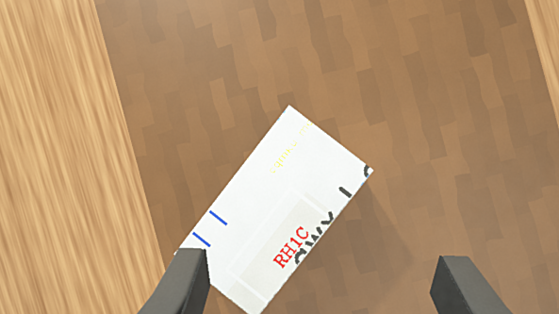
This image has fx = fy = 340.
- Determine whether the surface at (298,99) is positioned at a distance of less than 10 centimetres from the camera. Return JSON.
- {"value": false}
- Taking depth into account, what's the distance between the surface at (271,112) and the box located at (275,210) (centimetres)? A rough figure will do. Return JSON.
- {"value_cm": 7}
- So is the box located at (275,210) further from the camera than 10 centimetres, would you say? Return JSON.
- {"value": true}
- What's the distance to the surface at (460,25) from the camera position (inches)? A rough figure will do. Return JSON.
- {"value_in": 8}
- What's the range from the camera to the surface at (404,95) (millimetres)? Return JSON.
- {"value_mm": 209}
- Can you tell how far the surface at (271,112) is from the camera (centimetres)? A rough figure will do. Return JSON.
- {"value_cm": 21}
